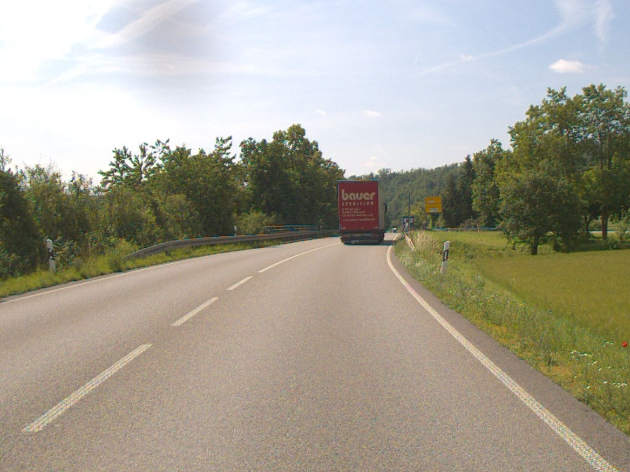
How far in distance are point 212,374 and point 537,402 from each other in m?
3.02

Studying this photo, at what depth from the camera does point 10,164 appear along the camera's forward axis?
90.6 ft

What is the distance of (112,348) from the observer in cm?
998

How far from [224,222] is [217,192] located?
10.5ft

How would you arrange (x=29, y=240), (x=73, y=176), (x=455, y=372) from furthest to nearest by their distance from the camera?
(x=73, y=176)
(x=29, y=240)
(x=455, y=372)

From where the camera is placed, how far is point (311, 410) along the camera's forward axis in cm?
687

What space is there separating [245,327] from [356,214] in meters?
42.9

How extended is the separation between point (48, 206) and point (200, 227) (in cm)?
2247

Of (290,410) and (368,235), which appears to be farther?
(368,235)

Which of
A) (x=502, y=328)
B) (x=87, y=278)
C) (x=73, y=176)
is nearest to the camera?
(x=502, y=328)

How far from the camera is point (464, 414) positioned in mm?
6798

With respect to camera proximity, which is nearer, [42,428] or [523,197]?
[42,428]

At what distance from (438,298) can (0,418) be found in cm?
1070

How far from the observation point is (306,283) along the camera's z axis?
1994 centimetres

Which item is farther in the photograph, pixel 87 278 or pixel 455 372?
pixel 87 278

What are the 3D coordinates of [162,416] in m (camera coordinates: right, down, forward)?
(-1.14, 1.29, 6.63)

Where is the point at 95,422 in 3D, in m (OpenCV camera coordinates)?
(-1.60, 1.30, 6.43)

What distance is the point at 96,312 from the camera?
13874 mm

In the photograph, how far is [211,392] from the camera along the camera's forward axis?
24.5ft

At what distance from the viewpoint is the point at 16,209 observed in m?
27.3

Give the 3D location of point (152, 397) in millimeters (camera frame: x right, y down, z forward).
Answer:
(-1340, 1271, 7267)

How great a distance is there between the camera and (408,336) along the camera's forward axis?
1104 cm

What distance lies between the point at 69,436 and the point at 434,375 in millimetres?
3662
